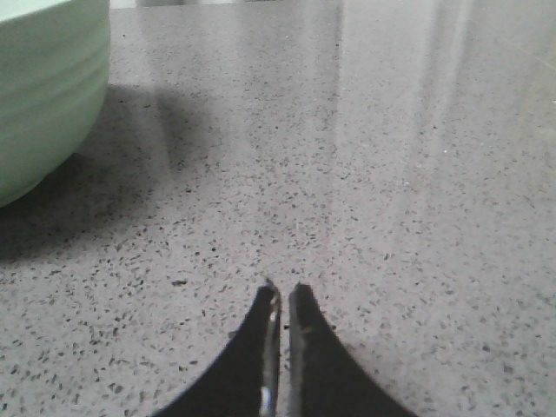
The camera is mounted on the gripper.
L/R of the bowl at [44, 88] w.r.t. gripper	left
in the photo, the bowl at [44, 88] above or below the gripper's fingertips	above
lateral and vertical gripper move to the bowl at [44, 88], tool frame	left: 9.3 cm / up: 5.3 cm
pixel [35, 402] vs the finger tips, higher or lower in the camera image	lower
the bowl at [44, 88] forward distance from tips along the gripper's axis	7.7 cm
